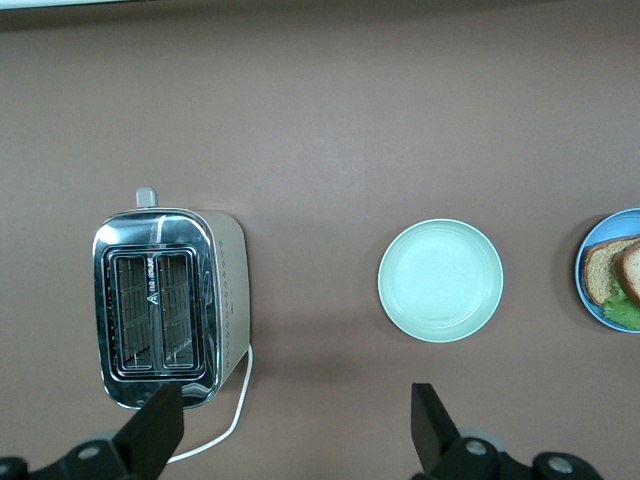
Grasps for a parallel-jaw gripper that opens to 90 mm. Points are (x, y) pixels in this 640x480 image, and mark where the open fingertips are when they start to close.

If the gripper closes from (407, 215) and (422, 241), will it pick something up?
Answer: Yes

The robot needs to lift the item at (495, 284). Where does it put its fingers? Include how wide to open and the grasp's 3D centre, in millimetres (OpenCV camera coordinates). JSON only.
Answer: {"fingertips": [[474, 275], [504, 256]], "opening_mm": 56, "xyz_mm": [270, 36, 627]}

